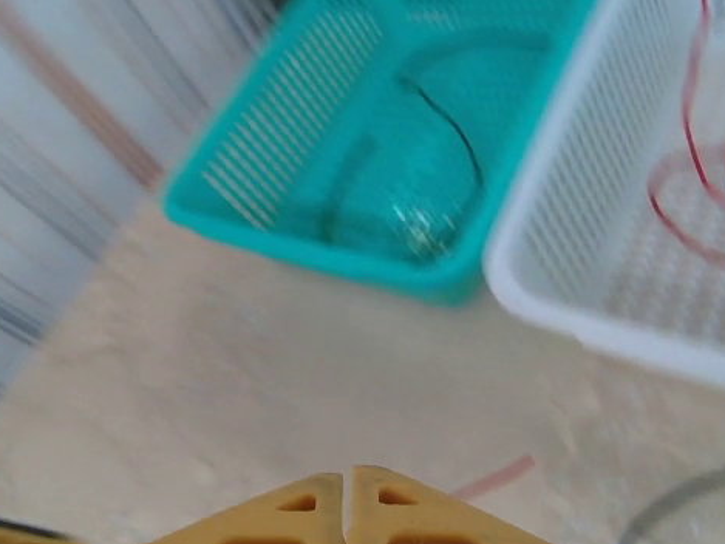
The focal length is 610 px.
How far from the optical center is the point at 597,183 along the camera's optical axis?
0.401 m

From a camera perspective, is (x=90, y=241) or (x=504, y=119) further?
(x=90, y=241)

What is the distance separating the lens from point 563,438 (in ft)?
1.216

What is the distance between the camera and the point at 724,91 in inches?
17.87

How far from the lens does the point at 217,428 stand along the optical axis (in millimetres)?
464

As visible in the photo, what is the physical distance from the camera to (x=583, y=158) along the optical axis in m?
0.387

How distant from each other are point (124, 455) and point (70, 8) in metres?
0.445

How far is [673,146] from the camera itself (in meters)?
0.444

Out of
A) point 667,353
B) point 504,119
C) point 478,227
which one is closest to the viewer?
point 667,353

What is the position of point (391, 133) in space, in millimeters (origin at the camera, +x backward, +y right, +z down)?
(-562, 27, -127)

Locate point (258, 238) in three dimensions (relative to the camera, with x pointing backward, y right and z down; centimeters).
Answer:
(-40.4, -6.9, -2.2)

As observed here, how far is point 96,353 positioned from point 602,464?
437 mm

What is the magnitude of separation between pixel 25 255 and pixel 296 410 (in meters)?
0.376

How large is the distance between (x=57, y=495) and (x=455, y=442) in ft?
1.082

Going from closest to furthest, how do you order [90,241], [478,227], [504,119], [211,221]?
[478,227], [211,221], [504,119], [90,241]

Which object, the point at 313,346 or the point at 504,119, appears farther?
the point at 504,119

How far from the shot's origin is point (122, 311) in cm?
57.3

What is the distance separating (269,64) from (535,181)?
0.907 feet

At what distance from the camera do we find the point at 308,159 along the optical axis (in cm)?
56.8

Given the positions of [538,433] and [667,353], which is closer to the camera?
[667,353]

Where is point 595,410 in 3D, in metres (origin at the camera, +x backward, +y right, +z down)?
(-0.373, 0.142, 0.084)

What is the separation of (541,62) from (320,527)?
54.0 centimetres

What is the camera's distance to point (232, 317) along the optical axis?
518mm
